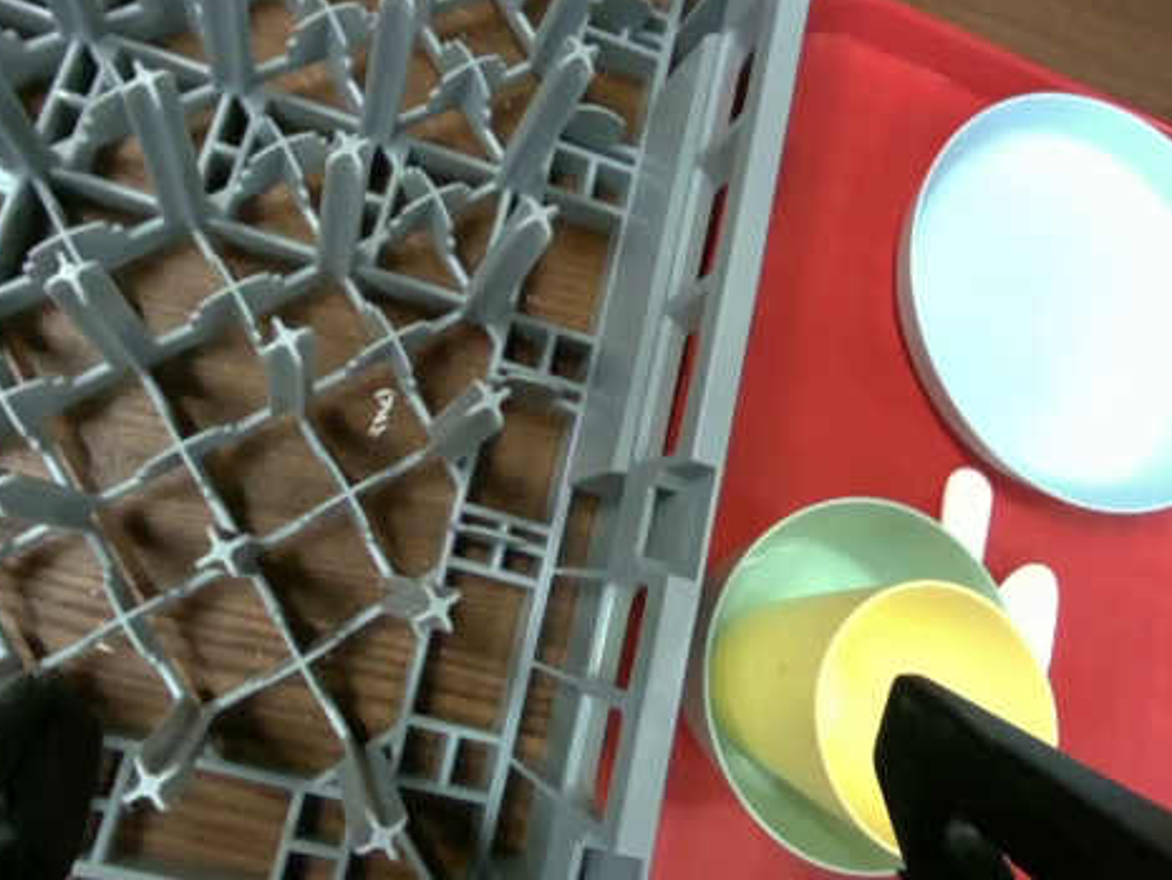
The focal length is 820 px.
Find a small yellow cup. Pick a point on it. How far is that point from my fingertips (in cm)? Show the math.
Where the fingertips would meet: at (480, 717), depth ≈ 9.5 cm
Small yellow cup: at (807, 656), depth ≈ 22.7 cm
Forward = object depth − fingertip depth = 22.7 − 9.5 = 13.2 cm
Right of the fingertips ≈ 9.0 cm
Down from the fingertips ≈ 3.0 cm
Total distance = √(forward² + right² + down²) = √(13.2² + 9.0² + 3.0²) = 16.3 cm
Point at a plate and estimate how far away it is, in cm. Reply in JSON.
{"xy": [1082, 291], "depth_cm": 36.4}
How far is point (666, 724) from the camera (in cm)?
19.5
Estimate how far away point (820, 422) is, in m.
0.330
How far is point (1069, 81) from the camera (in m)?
0.369
